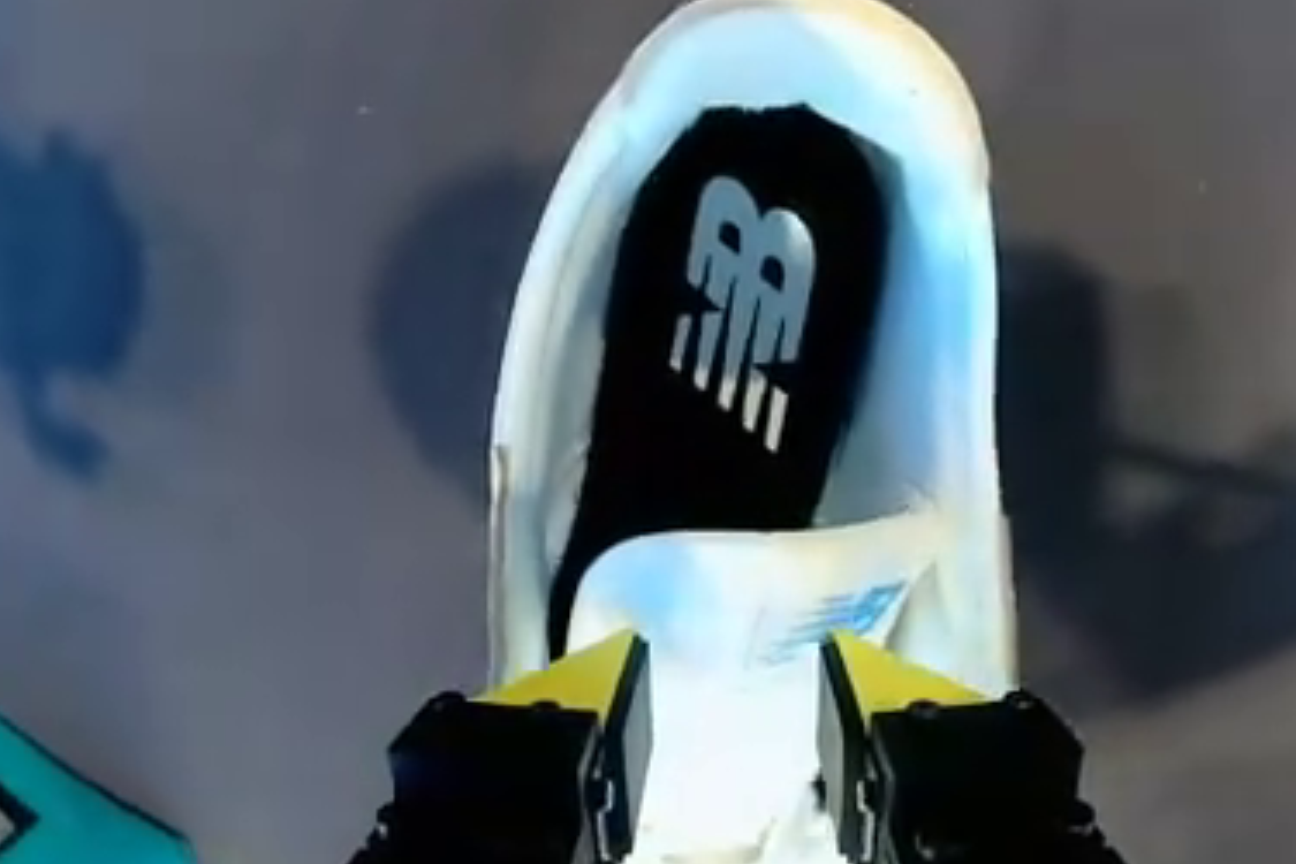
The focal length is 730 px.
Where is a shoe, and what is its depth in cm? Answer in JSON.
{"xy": [748, 374], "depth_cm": 16.6}
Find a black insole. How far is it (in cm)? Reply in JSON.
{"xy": [755, 236], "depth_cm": 16.1}
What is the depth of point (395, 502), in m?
0.208
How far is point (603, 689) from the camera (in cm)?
8.9
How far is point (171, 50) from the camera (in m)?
0.192
